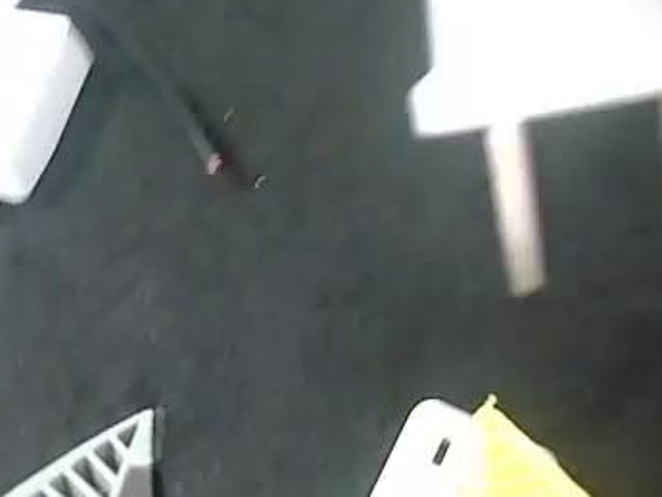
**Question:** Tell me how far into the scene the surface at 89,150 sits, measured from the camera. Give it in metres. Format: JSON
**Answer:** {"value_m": 0.245}

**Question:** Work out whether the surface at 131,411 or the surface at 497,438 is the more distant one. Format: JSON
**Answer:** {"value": "surface at 131,411"}

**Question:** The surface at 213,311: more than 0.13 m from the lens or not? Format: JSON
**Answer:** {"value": true}

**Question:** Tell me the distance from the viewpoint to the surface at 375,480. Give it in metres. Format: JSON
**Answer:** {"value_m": 0.197}

